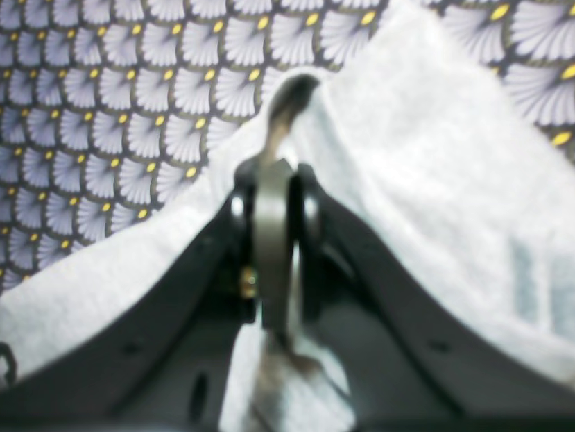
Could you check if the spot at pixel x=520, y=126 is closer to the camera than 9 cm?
No.
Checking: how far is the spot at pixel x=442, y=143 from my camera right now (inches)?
5.8
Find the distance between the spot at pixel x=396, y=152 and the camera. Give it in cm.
15.1
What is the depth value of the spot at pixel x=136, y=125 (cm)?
22.4
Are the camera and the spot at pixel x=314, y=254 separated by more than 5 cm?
Yes.
